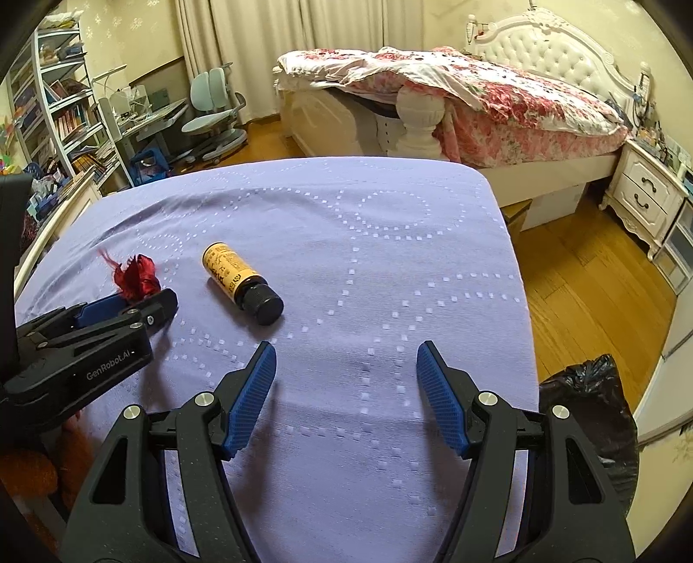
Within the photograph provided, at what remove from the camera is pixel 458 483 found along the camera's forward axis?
0.080 metres

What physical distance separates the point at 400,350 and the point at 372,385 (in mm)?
22

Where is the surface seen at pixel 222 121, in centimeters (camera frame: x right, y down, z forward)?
(-97.8, -123.6, 166.0)

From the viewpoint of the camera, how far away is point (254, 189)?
0.765 ft

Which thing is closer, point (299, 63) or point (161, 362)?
point (161, 362)

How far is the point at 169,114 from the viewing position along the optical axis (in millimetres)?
1346

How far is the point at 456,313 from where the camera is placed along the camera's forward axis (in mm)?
135

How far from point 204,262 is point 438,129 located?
48.6cm

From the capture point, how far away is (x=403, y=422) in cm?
10.3

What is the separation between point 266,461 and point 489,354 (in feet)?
0.388

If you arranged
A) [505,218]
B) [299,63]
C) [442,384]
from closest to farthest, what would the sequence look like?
[442,384] < [505,218] < [299,63]

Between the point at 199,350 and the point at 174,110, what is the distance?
2272 mm

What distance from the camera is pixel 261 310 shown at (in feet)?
0.442

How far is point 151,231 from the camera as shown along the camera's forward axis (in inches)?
9.16

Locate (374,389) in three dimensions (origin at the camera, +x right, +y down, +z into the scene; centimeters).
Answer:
(1.2, 5.0, 11.5)

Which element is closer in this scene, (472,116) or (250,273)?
(250,273)

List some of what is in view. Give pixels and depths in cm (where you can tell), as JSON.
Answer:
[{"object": "black trash bag", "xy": [593, 415]}, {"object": "brown bottle", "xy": [240, 281], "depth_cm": 14.1}]

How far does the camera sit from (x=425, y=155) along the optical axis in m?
0.465
